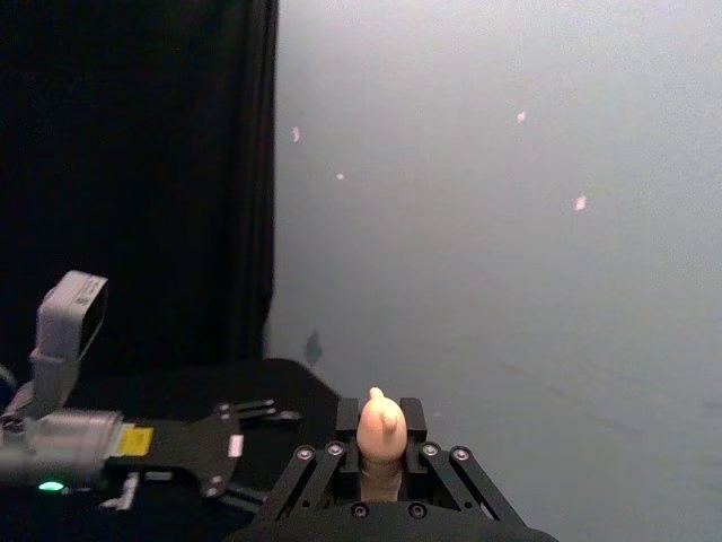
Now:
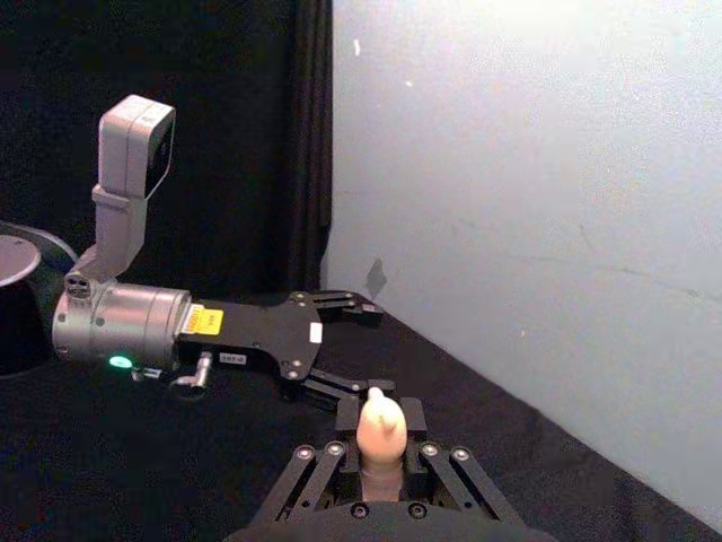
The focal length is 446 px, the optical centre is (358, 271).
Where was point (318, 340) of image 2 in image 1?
[237, 453]
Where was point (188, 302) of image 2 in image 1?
[120, 422]
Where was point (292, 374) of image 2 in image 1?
[211, 491]
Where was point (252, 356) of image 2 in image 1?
[176, 472]
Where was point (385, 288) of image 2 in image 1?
[322, 359]
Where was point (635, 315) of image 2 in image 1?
[523, 407]
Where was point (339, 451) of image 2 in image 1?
on the gripper
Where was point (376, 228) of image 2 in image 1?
[313, 302]
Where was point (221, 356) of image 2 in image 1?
[148, 474]
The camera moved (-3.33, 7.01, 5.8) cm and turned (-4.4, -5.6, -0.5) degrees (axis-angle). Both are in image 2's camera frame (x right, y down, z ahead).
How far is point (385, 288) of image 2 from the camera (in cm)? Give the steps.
Match in image 1: (322, 359)
Lens distortion: small
Without the rotation = (322, 359) rotated by (4.4, 5.6, 0.5) degrees = (365, 324)
Parallax in y = 324 − 288 = 36 px
Pixels from centre = 324 − 271 = 53 px
Depth = (focal length × move down − pixels from centre × move ahead) ÷ parallax = (446 × 7.01 − 53 × 5.8) ÷ 36 = (3126.46 − 307.4) ÷ 36 = 2819.06 ÷ 36 = 78.3 cm
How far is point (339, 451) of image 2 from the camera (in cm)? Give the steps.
Match in image 1: it moves with the camera, so can't triangulate
Depth by eye ≈ 13.1 cm
